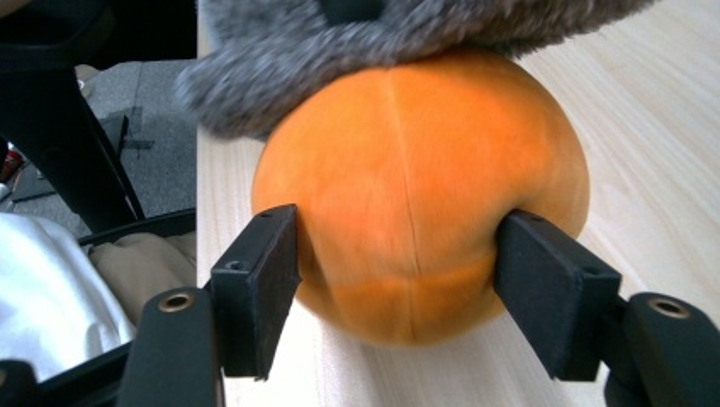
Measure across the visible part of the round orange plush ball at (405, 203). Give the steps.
Physical span ≈ 7.9 cm
Endpoints: (300, 256), (567, 122)
Apparent span = √((567 - 300)² + (256 - 122)²) = 299 px
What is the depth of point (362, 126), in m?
0.105
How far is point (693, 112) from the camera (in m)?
0.255
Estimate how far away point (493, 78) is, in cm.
8.9
